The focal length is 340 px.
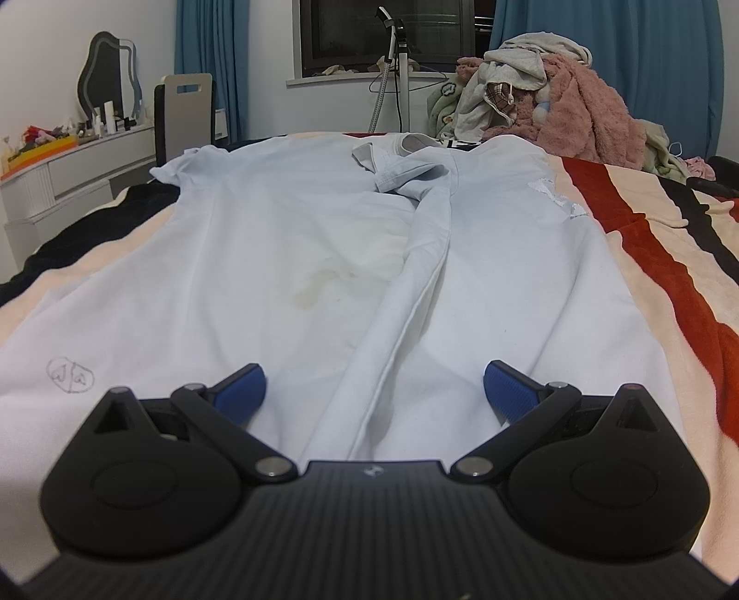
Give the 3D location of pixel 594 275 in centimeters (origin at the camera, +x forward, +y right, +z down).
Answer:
(17.2, 12.9, -0.6)

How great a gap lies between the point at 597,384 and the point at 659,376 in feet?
0.136

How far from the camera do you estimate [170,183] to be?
356mm

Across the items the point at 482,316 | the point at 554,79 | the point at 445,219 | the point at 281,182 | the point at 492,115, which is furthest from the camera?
the point at 492,115

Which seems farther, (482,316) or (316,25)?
(316,25)

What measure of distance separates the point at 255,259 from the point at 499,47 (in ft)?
4.715

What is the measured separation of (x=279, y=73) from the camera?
1543 millimetres

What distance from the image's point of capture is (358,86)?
1503mm

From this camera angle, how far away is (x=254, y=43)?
1.459 meters

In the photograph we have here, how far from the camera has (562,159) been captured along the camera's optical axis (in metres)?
0.501

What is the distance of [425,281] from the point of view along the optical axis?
16.9 centimetres

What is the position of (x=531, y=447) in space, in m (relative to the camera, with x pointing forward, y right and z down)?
(0.061, 0.033, 0.034)

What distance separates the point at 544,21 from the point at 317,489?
179.6cm

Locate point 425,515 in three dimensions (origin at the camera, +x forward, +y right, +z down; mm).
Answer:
(46, 8, 38)

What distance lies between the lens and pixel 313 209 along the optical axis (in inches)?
11.92

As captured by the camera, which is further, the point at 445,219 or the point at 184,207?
the point at 184,207

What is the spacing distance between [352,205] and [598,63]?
5.474 feet

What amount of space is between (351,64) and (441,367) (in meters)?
1.837

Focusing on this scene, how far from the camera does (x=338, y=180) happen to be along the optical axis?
376mm

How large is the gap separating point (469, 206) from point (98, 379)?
1.018 feet

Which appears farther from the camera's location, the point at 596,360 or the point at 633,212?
the point at 633,212

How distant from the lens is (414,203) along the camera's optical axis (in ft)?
1.055

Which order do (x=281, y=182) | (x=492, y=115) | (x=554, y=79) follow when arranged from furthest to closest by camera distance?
(x=492, y=115)
(x=554, y=79)
(x=281, y=182)
